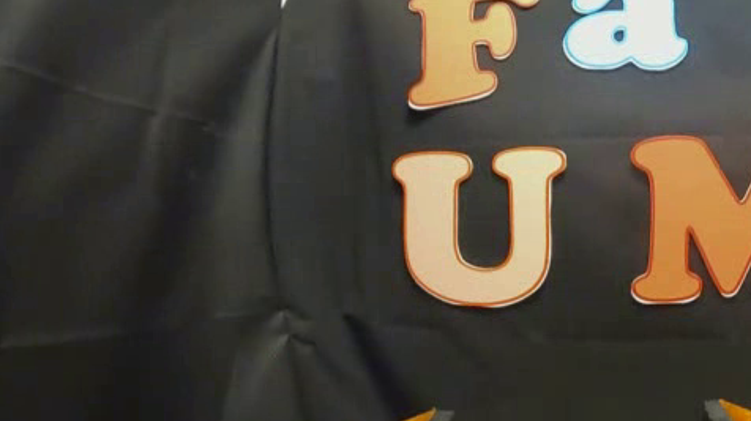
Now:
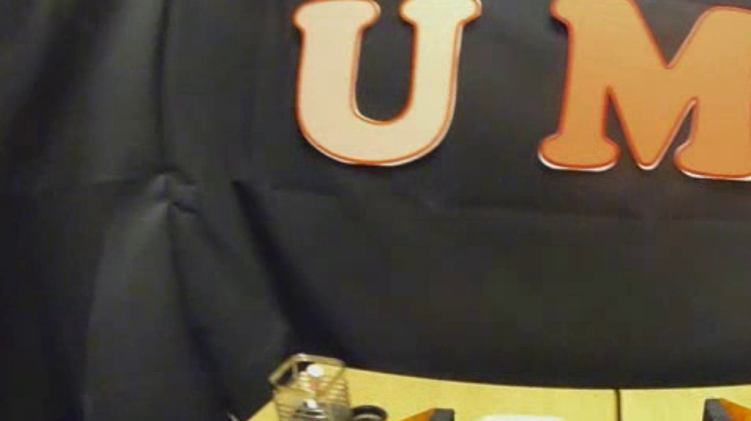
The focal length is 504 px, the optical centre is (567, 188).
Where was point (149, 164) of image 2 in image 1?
[266, 301]
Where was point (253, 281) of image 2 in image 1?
[369, 402]
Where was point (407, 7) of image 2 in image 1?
[499, 162]
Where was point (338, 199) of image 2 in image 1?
[446, 332]
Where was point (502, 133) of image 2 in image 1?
[596, 273]
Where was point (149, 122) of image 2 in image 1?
[260, 260]
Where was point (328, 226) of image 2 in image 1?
[442, 357]
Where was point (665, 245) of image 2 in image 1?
[750, 360]
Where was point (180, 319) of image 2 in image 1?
out of view
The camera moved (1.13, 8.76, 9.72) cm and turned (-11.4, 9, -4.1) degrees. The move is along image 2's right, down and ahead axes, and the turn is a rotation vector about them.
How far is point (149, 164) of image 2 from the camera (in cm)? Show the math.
Same point in image 1: (266, 301)
Lens distortion: too large to triangulate
Depth ≈ 68.9 cm
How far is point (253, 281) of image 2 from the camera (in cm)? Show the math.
Same point in image 1: (369, 402)
Lens distortion: too large to triangulate
Depth ≈ 80.3 cm
